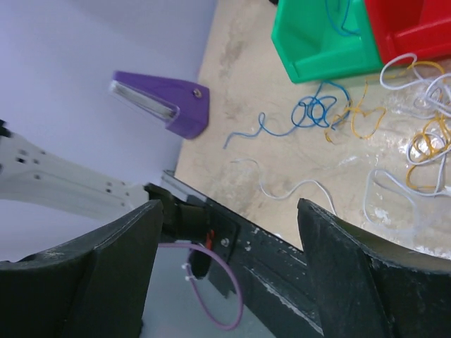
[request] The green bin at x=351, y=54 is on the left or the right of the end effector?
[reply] Right
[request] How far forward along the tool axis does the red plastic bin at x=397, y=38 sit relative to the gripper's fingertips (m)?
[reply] 0.161 metres
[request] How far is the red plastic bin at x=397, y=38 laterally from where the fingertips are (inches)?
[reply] Right 5.7 inches
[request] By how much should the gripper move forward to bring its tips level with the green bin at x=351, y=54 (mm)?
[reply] 188 millimetres
